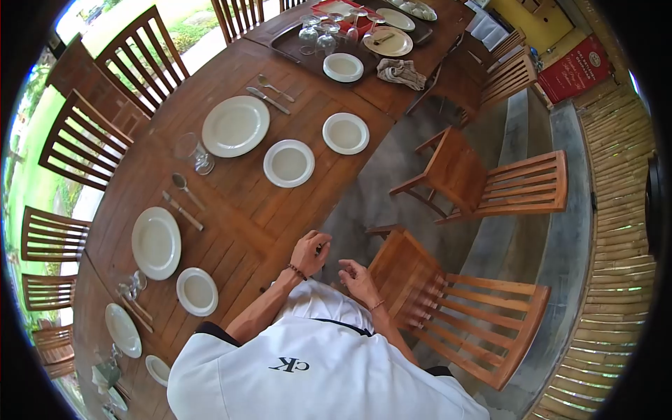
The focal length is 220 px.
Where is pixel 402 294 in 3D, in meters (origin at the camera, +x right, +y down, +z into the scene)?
(0.318, 0.398, 0.896)

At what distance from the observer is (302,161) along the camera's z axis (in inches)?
24.07

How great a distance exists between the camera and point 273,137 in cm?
62.4

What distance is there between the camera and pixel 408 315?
0.921 m

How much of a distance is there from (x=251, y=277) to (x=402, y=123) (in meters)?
1.492

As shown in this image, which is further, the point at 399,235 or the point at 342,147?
the point at 399,235

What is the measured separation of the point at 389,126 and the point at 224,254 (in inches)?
26.51

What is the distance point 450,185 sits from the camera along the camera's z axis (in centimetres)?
101.3

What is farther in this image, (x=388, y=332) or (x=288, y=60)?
(x=288, y=60)

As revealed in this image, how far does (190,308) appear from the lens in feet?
1.634

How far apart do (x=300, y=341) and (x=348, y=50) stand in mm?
967

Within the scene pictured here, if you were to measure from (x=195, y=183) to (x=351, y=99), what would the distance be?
58.6cm

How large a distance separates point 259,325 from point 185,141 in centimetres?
58.5

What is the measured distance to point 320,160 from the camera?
637 mm

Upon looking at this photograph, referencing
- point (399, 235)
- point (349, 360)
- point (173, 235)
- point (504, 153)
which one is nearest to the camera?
point (349, 360)

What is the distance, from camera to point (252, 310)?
406mm

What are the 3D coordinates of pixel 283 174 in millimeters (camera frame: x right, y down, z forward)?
(-141, -95, 603)

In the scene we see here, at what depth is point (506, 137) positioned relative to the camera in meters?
1.661

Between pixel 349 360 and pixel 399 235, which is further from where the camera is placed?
pixel 399 235

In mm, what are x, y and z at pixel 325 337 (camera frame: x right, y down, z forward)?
(-14, 229, 332)

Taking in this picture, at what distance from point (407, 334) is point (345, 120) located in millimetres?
1139

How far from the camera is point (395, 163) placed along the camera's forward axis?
1462 millimetres

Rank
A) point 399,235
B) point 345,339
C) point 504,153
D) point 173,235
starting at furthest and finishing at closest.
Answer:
point 504,153 > point 399,235 > point 173,235 > point 345,339
